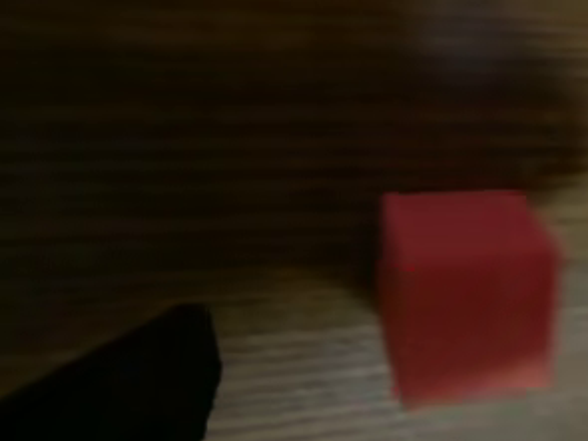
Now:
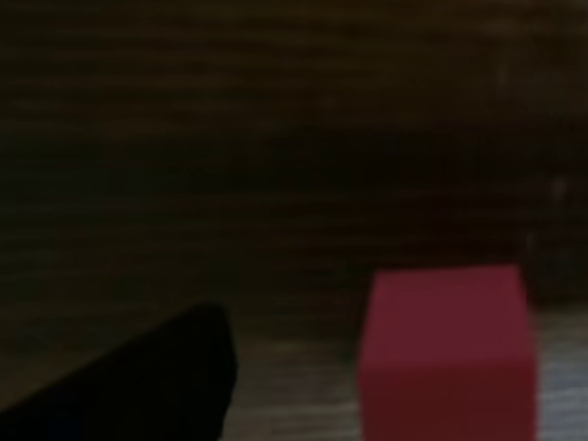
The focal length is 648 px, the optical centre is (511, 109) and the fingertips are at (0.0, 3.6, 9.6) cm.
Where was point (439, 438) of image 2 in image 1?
[473, 332]
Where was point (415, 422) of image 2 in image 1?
[454, 317]
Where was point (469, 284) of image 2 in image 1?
[475, 203]
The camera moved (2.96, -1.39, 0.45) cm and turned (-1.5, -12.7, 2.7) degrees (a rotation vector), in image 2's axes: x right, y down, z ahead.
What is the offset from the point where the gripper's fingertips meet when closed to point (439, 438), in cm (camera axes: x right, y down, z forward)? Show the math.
Match in image 1: (473, 332)
Lens distortion: small
Corrected for the turn = (473, 332) rotated by (1.5, 12.7, -2.7) degrees = (628, 314)
Disparity in x = 628 - 439 = 189 px
Pixels from centre = 628 - 511 = 117 px
Depth = (focal length × move right - pixels from centre × move ahead) / disparity = (648 × 2.96 - 117 × 0.45) / 189 = (1918.08 - 52.65) / 189 = 1865.43 / 189 = 9.9 cm
Right of the camera = (x - centre x) × depth / focal length = (439 - 511) × 9.9 / 648 = -1.1 cm
Down from the camera = (y - centre y) × depth / focal length = (438 - 109) × 9.9 / 648 = 5.0 cm
From the fingertips = (right, down, depth) - fingertips = (-1.1, 5.0, 9.9) - (0.0, 3.6, 9.6) = (-1.1, 1.4, 0.3) cm
Between the fingers? maybe
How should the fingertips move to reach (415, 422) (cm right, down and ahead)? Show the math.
Match in image 1: (454, 317)
Lens distortion: small
Corrected for the turn = (454, 317) rotated by (1.5, 12.7, -2.7) degrees = (608, 299)
Disparity in x = 608 - 415 = 193 px
Pixels from centre = 608 - 511 = 97 px
Depth = (focal length × move right - pixels from centre × move ahead) / disparity = (648 × 2.96 - 97 × 0.45) / 193 = (1918.08 - 43.65) / 193 = 1874.43 / 193 = 9.7 cm
Right of the camera = (x - centre x) × depth / focal length = (415 - 511) × 9.7 / 648 = -1.4 cm
Down from the camera = (y - centre y) × depth / focal length = (422 - 109) × 9.7 / 648 = 4.7 cm
From the fingertips = (right, down, depth) - fingertips = (-1.4, 4.7, 9.7) - (0.0, 3.6, 9.6) = (-1.4, 1.1, 0.1) cm
Between the fingers? maybe
